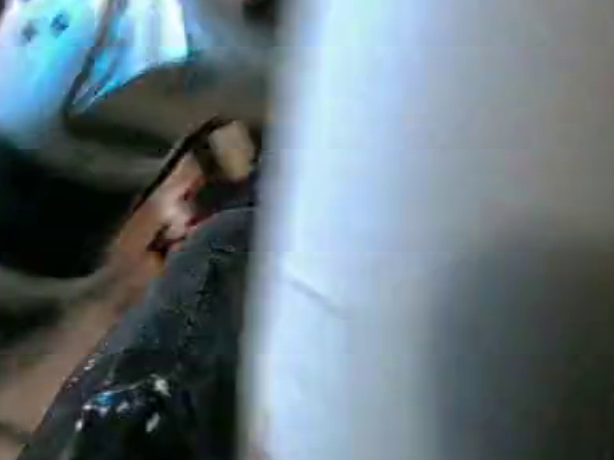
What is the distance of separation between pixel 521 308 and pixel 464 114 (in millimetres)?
18

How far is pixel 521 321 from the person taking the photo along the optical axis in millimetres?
54

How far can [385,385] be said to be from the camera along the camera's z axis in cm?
6.0

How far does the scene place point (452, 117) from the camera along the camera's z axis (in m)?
0.048

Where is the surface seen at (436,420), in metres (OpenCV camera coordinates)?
(0.012, 0.018, 0.060)

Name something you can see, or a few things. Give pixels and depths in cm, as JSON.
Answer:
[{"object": "leg", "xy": [489, 137], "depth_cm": 4.8}]

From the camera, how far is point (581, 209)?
0.163 ft

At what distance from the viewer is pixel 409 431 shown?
61 mm

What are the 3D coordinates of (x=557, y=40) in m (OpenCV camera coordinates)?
(0.018, -0.014, 0.044)

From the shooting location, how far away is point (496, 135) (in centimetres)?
4.8

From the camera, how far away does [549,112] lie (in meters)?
0.047

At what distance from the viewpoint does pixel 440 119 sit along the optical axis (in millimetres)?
49

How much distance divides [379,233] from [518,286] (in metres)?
0.013
